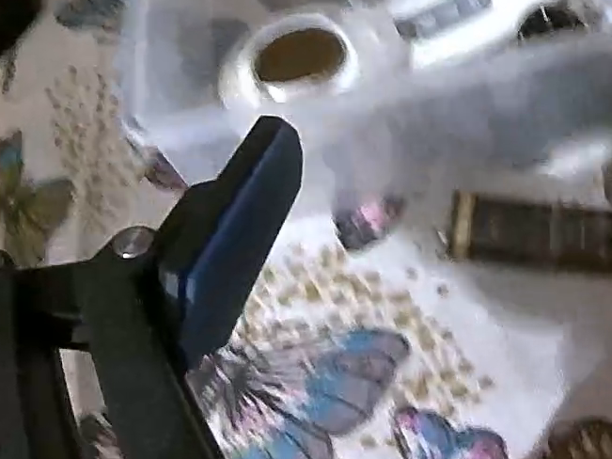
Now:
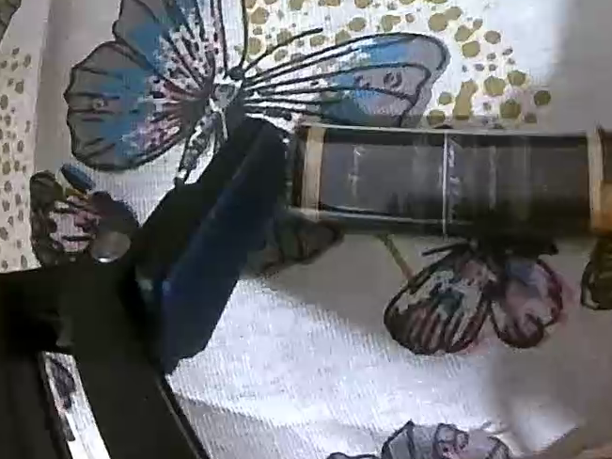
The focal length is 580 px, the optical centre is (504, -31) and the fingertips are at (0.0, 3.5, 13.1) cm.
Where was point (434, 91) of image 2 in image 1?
[398, 377]
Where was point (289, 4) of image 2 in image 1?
[278, 299]
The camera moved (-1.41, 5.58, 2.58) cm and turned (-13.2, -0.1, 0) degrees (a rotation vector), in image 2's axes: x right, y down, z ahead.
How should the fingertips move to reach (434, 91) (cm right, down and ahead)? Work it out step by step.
Same point in image 1: (398, 377)
Lens distortion: too large to triangulate
Depth by eye ≈ 13.3 cm
Right of the camera = (x − centre x) × depth ÷ focal length = (434 − 504) × 13.3 ÷ 580 = -1.6 cm
Down from the camera = (y − centre y) × depth ÷ focal length = (91 − (-31)) × 13.3 ÷ 580 = 2.8 cm
From the fingertips = (right, down, depth) − fingertips = (-1.6, 2.8, 13.3) − (0.0, 3.5, 13.1) = (-1.6, -0.7, 0.2) cm
If I closed now, would that point be between the fingertips? yes
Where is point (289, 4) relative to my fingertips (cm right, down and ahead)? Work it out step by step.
Same point in image 1: (278, 299)
Lens distortion: too large to triangulate
Depth by eye ≈ 14.0 cm
Right of the camera ≈ -5.5 cm
Down from the camera ≈ 0.9 cm
From the fingertips = (right, down, depth) − fingertips = (-5.5, 0.9, 14.0) − (0.0, 3.5, 13.1) = (-5.5, -2.6, 0.9) cm
If I closed now, would that point be between the fingertips? no
